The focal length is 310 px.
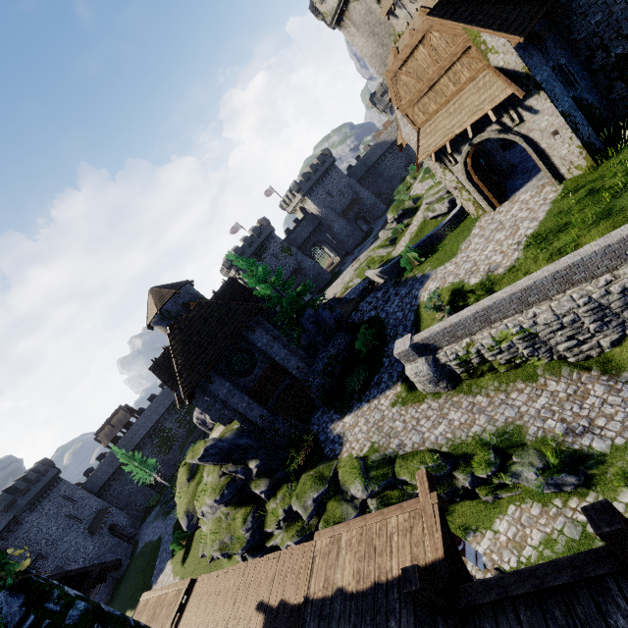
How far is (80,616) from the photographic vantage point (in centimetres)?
507

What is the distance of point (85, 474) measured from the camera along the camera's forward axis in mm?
54125

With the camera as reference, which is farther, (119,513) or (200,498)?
(119,513)

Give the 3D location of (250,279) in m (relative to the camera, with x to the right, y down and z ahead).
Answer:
(-4.57, -2.51, 22.66)

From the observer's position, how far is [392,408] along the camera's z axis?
1648 centimetres

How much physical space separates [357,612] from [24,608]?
19.2ft

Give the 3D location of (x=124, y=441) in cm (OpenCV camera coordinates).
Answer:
(-3167, 2120, 5238)

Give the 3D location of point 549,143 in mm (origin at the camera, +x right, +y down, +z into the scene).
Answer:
(9946, -7176, 13234)

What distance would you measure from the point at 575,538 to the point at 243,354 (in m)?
17.0

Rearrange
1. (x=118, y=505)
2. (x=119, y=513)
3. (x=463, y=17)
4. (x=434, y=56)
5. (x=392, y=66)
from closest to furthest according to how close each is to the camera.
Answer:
(x=463, y=17) → (x=434, y=56) → (x=392, y=66) → (x=119, y=513) → (x=118, y=505)

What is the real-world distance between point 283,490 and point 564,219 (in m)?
18.4

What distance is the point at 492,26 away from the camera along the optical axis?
11.6 meters

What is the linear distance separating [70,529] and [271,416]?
3959 cm

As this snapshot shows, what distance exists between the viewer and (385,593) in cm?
638

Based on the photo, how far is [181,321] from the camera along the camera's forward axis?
20.2 meters

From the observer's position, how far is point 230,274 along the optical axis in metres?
62.8

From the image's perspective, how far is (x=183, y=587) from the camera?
12.6 m

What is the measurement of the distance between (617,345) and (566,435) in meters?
3.78

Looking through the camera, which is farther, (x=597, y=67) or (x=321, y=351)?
(x=321, y=351)

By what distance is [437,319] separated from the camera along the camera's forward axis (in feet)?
53.2

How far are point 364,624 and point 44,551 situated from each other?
50.7 m

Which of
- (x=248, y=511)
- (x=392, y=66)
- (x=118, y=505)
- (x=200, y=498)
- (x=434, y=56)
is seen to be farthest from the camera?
(x=118, y=505)

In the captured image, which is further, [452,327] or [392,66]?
[392,66]
